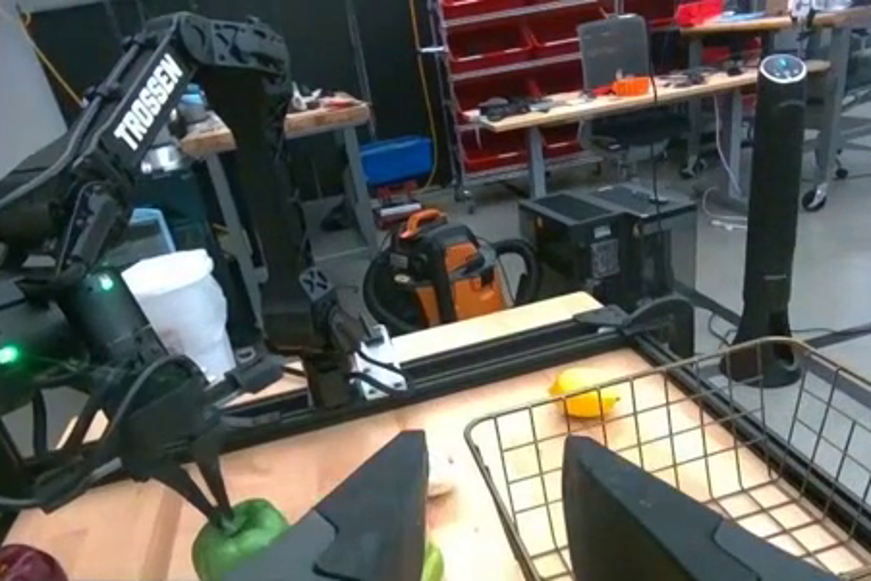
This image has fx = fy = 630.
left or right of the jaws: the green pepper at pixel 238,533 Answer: left
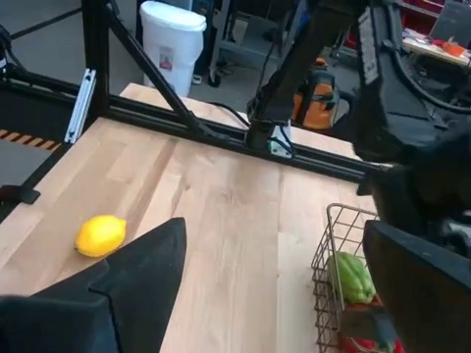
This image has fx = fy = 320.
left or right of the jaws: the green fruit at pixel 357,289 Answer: right
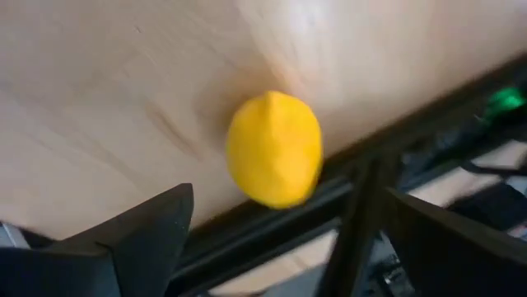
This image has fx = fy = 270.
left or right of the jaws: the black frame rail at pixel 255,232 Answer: left
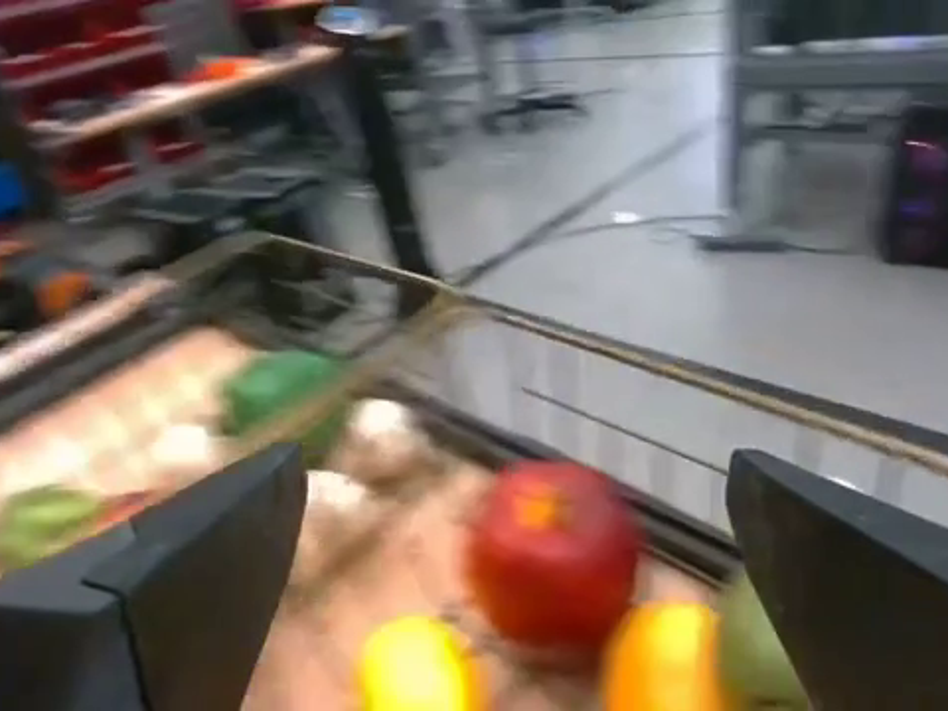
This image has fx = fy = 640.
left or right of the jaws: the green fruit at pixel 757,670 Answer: right
